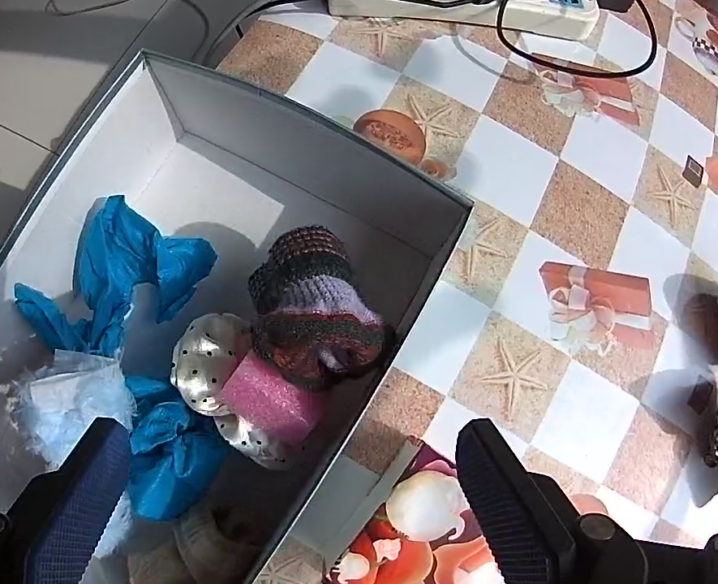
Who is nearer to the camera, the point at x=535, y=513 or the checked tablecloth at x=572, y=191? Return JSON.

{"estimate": "point at x=535, y=513"}

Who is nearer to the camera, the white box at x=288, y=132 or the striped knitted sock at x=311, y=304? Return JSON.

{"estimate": "striped knitted sock"}

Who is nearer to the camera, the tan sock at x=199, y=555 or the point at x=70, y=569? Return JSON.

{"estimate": "point at x=70, y=569"}

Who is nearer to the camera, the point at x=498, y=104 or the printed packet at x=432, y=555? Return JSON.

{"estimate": "printed packet at x=432, y=555"}

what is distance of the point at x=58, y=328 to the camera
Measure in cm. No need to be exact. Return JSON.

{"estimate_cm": 24}

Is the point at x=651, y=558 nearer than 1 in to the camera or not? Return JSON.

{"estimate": false}

